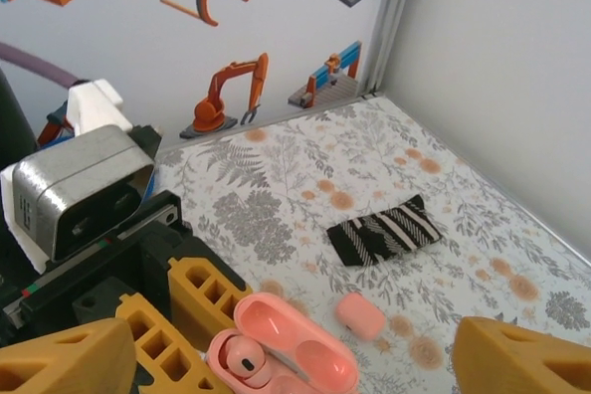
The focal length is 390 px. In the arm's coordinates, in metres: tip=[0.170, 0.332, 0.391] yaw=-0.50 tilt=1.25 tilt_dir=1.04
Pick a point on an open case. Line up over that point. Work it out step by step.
Open case: at (300, 376)
Spot straight below the gripper: below the picture
Error right in the picture ≈ 0.011 m
Error up in the picture ≈ 0.023 m
Picture right, in the arm's axes = (cos(yaw), sin(yaw)) = (cos(-0.50), sin(-0.50)) = (0.878, -0.479)
Picture up, in the arm's axes = (-sin(yaw), cos(yaw)) = (0.479, 0.878)
Move = error right * picture right + error up * picture up = 0.011 * (0.878, -0.479) + 0.023 * (0.479, 0.878) = (0.021, 0.015) m
New position = tip + move = (0.170, 0.332) + (0.021, 0.015) = (0.191, 0.347) m
Length of the move = sqrt(0.021^2 + 0.015^2) = 0.026 m
Lined up before moving (within 0.02 m)? 0.026 >= 0.02, so no
